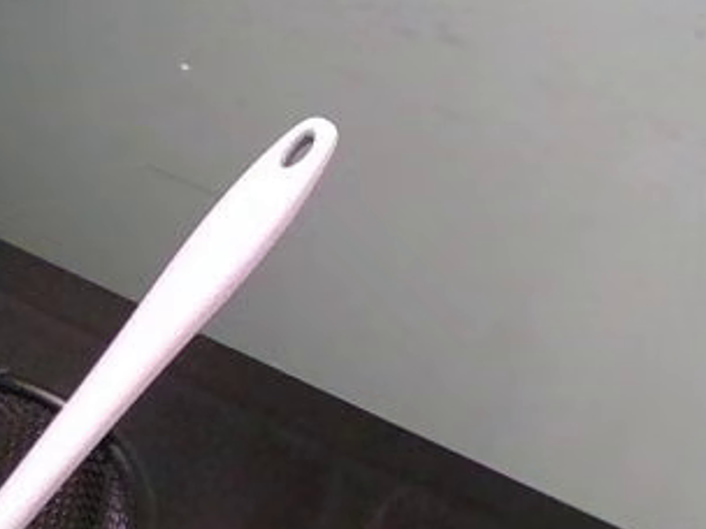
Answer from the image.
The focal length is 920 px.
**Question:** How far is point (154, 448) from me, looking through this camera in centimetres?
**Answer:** 36.2

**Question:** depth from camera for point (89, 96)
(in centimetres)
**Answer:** 77.6

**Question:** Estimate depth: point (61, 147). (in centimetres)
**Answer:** 79.8

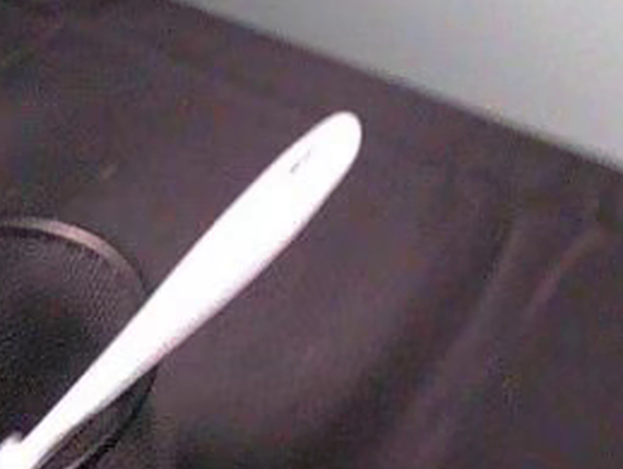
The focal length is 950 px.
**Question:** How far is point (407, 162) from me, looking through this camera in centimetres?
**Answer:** 41.0

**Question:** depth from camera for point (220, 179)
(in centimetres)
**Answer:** 41.0

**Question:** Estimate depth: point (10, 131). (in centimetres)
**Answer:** 44.0

